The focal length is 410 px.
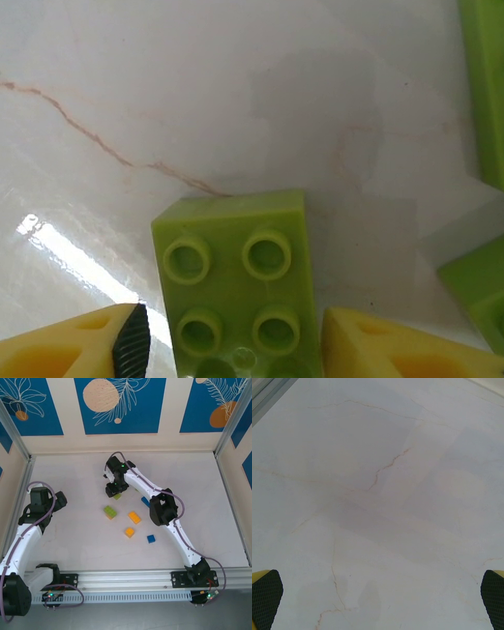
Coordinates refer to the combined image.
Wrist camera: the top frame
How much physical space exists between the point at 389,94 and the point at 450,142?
1.7 cm

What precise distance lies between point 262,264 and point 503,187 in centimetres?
5.1

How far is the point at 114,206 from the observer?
0.104m

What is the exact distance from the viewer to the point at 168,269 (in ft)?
0.272

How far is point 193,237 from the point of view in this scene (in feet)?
0.269

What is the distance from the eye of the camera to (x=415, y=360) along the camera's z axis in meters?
0.073

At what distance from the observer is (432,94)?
0.090 m

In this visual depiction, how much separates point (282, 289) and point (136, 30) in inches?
2.67

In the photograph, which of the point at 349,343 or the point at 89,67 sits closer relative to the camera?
the point at 349,343

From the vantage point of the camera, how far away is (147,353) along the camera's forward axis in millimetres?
95

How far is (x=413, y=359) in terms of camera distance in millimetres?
73

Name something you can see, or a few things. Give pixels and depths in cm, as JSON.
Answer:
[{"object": "lime green lego brick", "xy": [234, 307], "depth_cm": 8.4}]

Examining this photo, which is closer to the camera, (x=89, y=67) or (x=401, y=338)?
(x=401, y=338)

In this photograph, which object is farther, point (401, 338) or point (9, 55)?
point (9, 55)

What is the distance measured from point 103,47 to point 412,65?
2.81 inches

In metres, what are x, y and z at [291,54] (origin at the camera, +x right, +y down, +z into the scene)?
(0.009, -0.030, 0.091)

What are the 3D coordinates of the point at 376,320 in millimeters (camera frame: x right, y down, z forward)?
(25, 26, 83)

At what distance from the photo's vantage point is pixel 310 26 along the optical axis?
0.293ft
